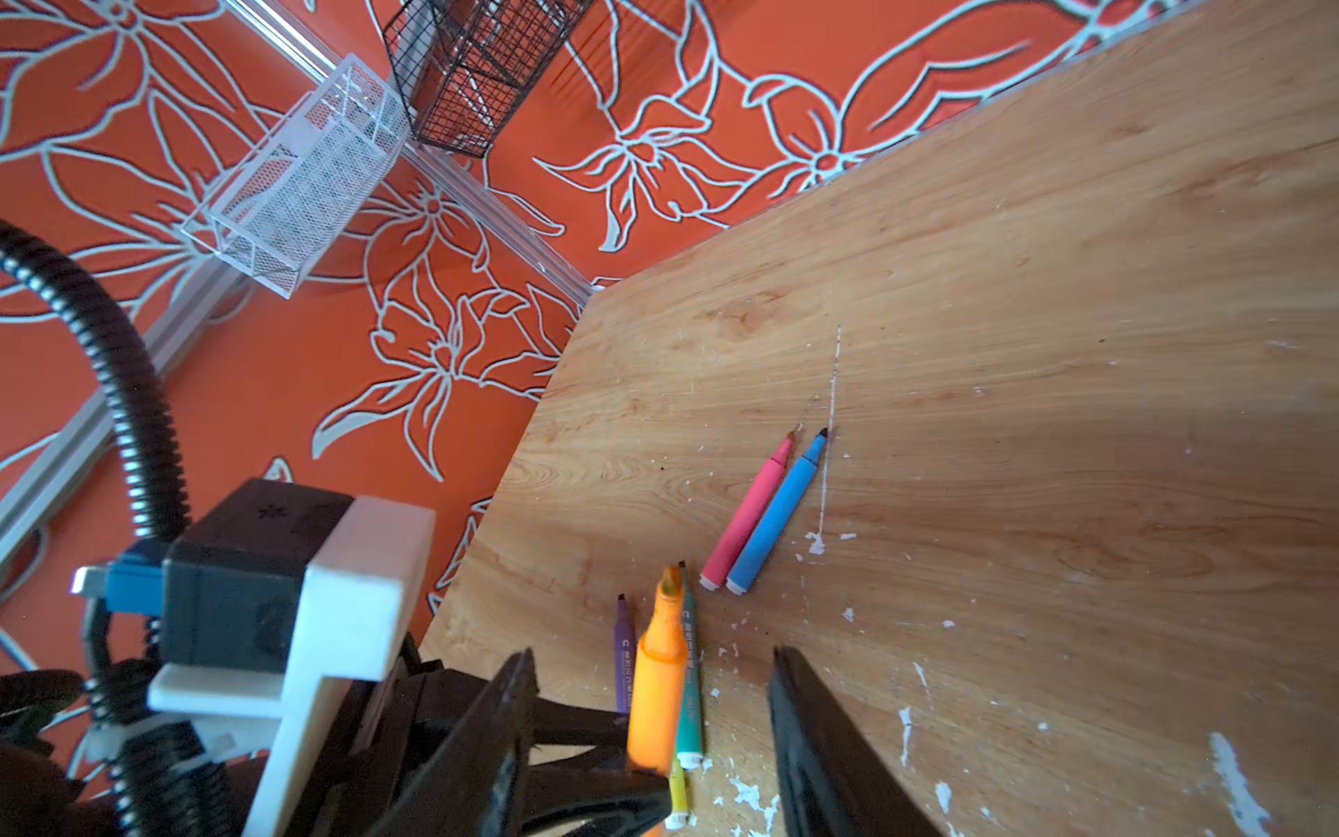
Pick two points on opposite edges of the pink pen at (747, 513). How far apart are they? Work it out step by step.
Real size ~ 12.4 cm
Endpoints: (706, 588), (794, 432)
Apparent size = sqrt((794 - 706)**2 + (588 - 432)**2) = 179 px
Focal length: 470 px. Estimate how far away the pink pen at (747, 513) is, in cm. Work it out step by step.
Depth = focal length * real size / apparent size = 470 * 12.4 / 179 = 32.6 cm
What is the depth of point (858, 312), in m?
0.373
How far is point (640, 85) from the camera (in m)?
0.529
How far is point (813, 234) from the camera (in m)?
0.465
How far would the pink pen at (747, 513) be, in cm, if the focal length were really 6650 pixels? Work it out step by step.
Depth = focal length * real size / apparent size = 6650 * 12.4 / 179 = 460.7 cm
